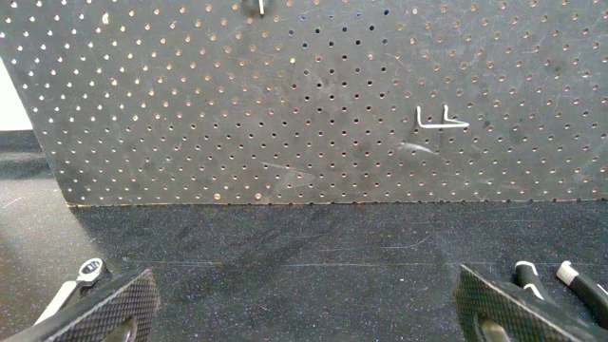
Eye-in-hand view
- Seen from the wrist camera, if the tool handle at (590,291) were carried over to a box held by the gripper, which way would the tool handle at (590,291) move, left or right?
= left
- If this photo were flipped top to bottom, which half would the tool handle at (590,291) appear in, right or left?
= right
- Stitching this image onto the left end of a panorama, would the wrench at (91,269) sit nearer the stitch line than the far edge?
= no
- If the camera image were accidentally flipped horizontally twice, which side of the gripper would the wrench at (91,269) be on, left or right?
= left
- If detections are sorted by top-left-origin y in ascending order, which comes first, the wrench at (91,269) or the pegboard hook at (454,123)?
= the pegboard hook
